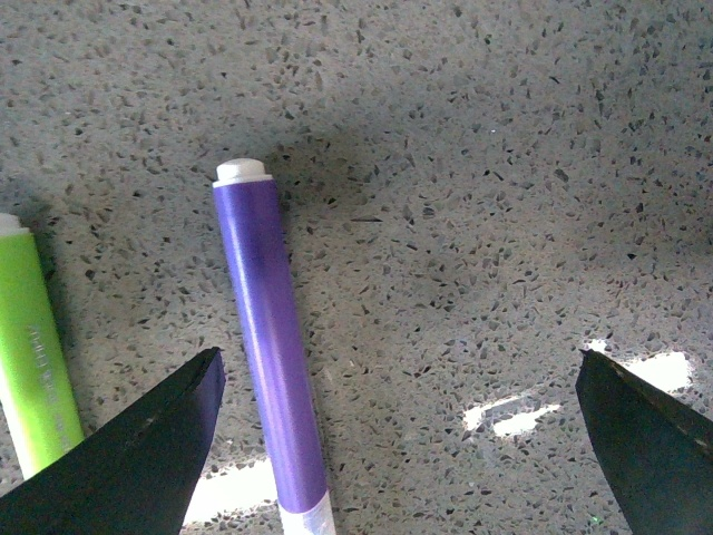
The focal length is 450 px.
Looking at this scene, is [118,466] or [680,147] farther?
[680,147]

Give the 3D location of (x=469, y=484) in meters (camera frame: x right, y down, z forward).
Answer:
(0.035, 0.065, 0.137)

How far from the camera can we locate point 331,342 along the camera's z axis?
5.08 inches

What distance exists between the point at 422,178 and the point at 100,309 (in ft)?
0.319

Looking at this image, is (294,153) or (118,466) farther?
(294,153)

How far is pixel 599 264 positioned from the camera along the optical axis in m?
0.128

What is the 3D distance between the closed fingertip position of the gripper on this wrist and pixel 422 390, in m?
0.035

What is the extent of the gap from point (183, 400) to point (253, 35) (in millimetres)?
92

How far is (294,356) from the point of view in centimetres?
12.0

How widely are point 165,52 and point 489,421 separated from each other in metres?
0.138

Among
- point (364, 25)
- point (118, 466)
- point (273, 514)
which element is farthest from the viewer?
point (273, 514)

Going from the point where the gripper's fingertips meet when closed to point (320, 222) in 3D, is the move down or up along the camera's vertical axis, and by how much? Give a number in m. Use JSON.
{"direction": "up", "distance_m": 0.036}

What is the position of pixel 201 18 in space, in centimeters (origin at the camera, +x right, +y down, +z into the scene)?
(-4.0, -6.6, 11.4)

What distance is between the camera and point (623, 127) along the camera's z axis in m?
0.122

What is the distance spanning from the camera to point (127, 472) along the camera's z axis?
0.065 meters

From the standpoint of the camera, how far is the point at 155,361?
0.419ft

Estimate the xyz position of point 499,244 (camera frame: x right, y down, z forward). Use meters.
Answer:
(0.040, -0.008, 0.126)

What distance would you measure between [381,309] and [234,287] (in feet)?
0.135

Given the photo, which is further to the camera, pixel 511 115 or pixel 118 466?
pixel 511 115

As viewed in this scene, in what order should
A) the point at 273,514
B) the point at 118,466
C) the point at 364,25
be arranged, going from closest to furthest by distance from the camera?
the point at 118,466 → the point at 364,25 → the point at 273,514

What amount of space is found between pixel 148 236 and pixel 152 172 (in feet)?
0.058

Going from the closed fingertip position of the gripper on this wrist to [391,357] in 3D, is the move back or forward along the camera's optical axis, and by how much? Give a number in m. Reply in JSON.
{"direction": "forward", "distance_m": 0.028}

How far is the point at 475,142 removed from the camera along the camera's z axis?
0.121 metres

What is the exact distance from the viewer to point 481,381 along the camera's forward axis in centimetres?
13.2

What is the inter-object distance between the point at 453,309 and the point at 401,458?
49 mm

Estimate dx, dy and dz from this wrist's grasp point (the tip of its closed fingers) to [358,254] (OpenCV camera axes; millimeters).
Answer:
(-9, -27, 23)

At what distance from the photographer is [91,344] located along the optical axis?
0.414 ft
